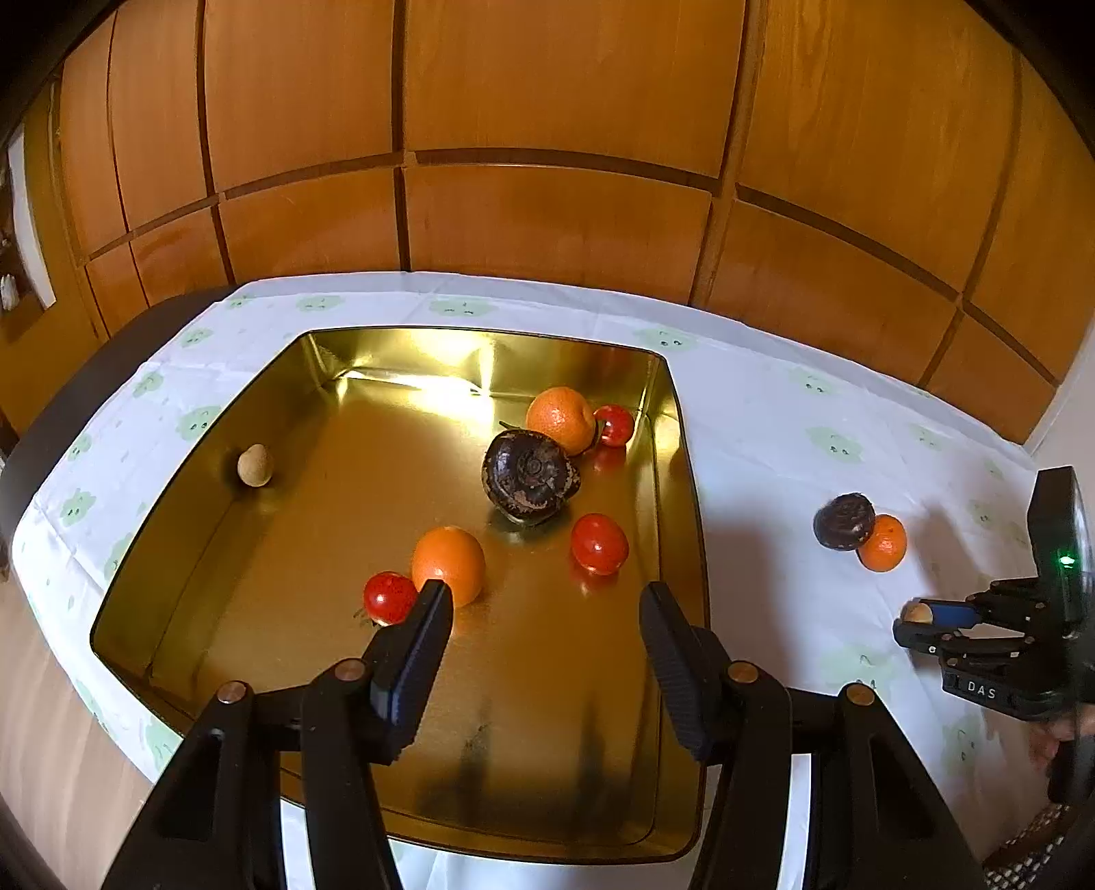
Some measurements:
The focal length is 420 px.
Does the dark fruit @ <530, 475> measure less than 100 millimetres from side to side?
yes
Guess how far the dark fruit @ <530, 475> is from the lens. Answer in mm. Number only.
215
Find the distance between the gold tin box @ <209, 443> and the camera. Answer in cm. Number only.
20.0
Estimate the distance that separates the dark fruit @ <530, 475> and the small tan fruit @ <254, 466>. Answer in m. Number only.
0.177
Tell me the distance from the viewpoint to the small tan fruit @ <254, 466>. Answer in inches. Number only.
8.7
